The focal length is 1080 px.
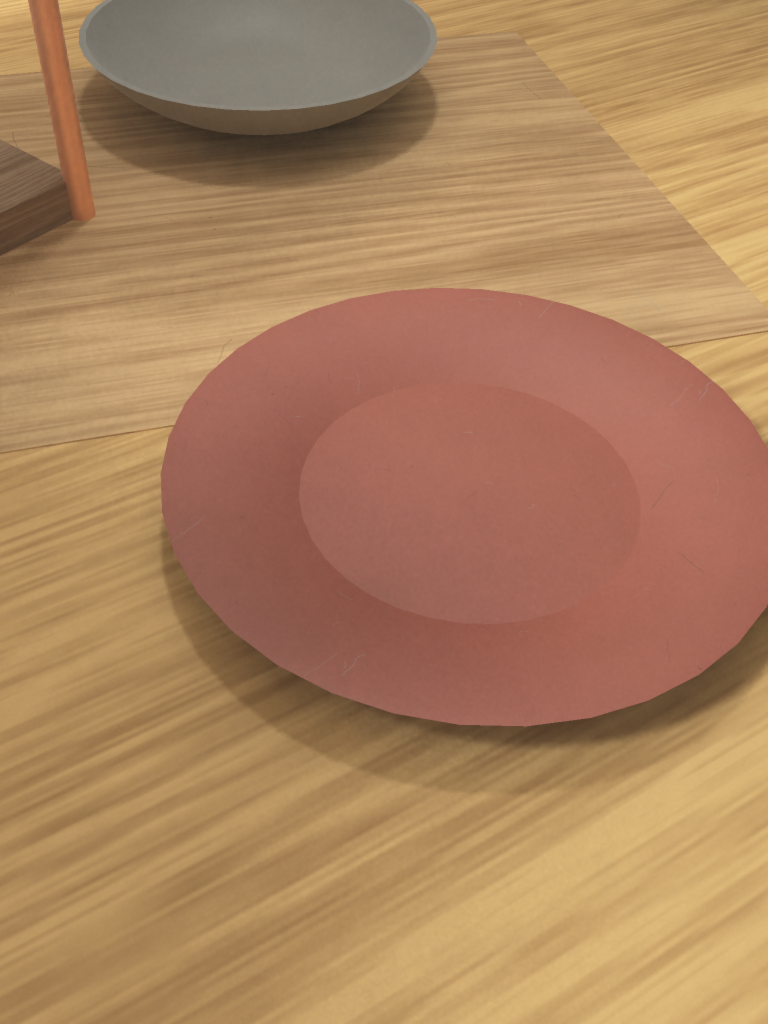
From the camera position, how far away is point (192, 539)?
28.5 cm

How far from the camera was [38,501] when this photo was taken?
31.4 cm

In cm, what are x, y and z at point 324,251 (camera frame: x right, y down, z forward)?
(-2.3, -9.9, 41.1)

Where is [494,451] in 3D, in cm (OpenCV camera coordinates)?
(3.4, -1.8, 32.9)

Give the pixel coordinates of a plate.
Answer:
(471,506)

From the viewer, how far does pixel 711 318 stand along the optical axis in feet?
1.273

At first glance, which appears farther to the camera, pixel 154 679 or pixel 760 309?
pixel 760 309

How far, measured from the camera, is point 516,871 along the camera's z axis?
0.239 m

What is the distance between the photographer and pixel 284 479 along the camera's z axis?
1.031 ft

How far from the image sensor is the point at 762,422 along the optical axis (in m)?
0.350

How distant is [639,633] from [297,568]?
9.0cm

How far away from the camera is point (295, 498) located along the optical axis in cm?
31.1

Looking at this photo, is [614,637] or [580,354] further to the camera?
[580,354]

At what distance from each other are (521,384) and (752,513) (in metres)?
0.087

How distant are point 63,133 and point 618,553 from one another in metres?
0.254

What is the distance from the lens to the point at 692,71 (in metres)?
0.537

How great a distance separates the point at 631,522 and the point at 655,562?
0.74 inches
